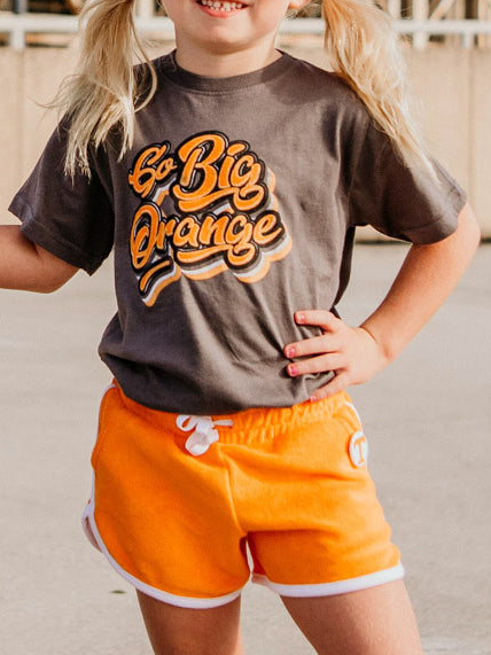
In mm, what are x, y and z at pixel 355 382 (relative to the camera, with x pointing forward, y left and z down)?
(2455, -154, 78)

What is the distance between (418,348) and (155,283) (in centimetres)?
695

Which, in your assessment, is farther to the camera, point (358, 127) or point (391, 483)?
point (391, 483)

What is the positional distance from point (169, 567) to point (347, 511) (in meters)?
0.25

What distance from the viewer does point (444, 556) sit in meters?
5.12

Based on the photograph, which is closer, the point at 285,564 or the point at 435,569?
the point at 285,564

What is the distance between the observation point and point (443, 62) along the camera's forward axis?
15.3 metres

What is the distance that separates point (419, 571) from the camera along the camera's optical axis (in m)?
4.96

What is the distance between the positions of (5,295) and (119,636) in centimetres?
727

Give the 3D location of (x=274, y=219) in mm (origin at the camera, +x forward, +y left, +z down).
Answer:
(2310, -38, -141)

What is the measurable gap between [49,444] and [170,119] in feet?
14.2

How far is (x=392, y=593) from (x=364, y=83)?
2.23 feet

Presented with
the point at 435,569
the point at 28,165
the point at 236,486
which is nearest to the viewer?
the point at 236,486

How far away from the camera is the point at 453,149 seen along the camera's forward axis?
604 inches

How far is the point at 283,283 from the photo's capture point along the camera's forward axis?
7.59 feet

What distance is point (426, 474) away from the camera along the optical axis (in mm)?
6173

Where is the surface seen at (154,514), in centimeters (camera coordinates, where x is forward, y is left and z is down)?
(232, 12, 25)

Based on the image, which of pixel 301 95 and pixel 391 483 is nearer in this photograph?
pixel 301 95

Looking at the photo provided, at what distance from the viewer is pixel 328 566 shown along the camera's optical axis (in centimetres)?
225

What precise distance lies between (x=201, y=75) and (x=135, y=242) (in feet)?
0.80

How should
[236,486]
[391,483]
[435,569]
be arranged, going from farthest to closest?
1. [391,483]
2. [435,569]
3. [236,486]

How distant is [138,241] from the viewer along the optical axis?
2.35 m

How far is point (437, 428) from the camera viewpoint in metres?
7.03
